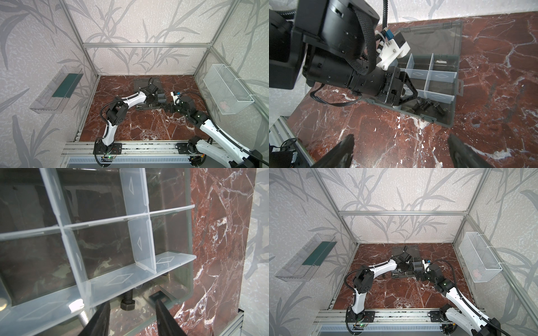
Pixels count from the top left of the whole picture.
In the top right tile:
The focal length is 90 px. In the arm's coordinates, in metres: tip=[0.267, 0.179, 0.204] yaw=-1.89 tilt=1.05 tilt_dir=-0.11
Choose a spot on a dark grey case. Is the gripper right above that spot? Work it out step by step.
Dark grey case: at (452, 101)
Going straight down, the gripper lands at: (424, 143)
Gap right in the picture ≈ 0.088 m
Gap up in the picture ≈ 0.083 m
Picture right, in the arm's axes = (cos(yaw), sin(yaw)) = (cos(-1.89), sin(-1.89)) = (-0.314, -0.949)
Picture up, in the arm's axes = (-sin(yaw), cos(yaw)) = (0.949, -0.314)
Move = gap right × picture right + gap up × picture up = 0.088 × (-0.314, -0.949) + 0.083 × (0.949, -0.314) = (0.051, -0.110) m
New position = tip + move = (0.267, 0.179) + (0.051, -0.110) = (0.318, 0.069) m
Distance to move = √(0.051² + (-0.110)²) = 0.121 m
Lined up (within 0.02 m)? 0.121 ≥ 0.02, so no
